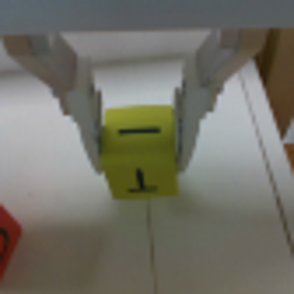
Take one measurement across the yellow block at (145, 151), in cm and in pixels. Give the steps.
Physical size ~ 3.8 cm
Endpoints: (102, 154), (172, 150)
Size in the image = sqrt((172 - 102)**2 + (154 - 150)**2) = 70 px
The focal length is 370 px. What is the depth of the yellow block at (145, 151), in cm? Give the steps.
Distance = focal length * physical size / size in the image = 370 * 3.8 / 70 = 20.1 cm
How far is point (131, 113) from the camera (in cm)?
21.2
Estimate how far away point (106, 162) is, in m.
0.203
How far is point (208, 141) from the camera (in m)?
0.237
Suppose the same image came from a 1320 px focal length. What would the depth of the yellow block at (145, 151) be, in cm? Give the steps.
Distance = focal length * physical size / size in the image = 1320 * 3.8 / 70 = 71.7 cm
